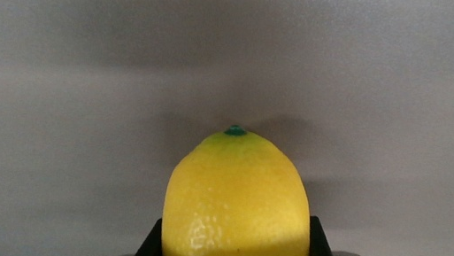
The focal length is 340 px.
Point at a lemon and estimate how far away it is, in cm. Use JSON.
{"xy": [235, 216], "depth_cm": 11.7}
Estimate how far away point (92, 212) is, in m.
0.171
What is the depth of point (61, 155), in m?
0.160
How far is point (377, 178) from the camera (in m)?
0.167
